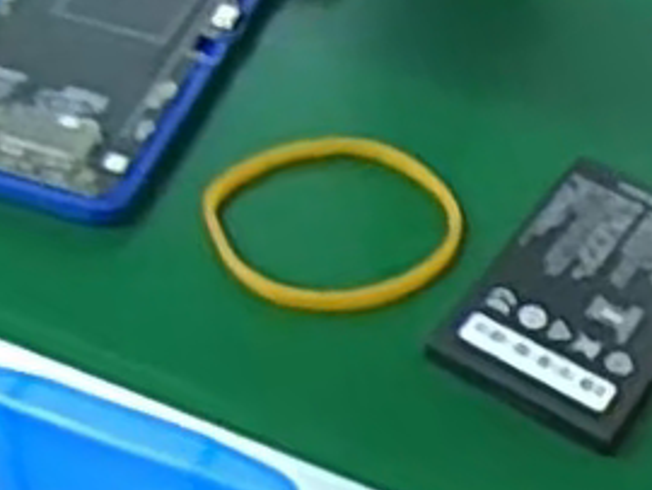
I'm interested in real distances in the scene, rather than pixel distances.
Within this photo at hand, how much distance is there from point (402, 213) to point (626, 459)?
105 mm

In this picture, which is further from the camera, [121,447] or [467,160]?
[467,160]

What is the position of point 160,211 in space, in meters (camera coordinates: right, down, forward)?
(-0.049, -0.010, 0.477)

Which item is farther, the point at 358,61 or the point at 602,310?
the point at 358,61

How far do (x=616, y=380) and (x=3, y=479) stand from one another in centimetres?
16.2

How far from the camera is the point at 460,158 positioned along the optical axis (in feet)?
1.623

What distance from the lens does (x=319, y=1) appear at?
558 millimetres

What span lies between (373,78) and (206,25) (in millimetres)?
58

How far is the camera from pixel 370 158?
19.16 inches

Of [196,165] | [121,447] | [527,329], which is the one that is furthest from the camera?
[196,165]

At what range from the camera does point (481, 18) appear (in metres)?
0.553

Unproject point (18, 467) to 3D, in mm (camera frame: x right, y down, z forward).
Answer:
(-72, 52, 383)

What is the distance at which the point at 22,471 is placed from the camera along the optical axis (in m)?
0.384

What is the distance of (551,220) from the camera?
0.466 m

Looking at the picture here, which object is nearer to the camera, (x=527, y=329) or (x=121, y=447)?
(x=121, y=447)

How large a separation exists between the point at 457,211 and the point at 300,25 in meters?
0.109

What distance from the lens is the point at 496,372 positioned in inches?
16.93

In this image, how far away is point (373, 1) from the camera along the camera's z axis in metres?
0.559

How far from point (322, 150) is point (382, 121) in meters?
0.030

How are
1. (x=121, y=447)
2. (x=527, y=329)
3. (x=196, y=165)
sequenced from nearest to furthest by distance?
(x=121, y=447), (x=527, y=329), (x=196, y=165)

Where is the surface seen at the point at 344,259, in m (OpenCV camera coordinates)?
(0.005, 0.004, 0.464)

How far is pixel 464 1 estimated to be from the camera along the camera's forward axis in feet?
1.841

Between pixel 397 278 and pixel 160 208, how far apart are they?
0.248 ft
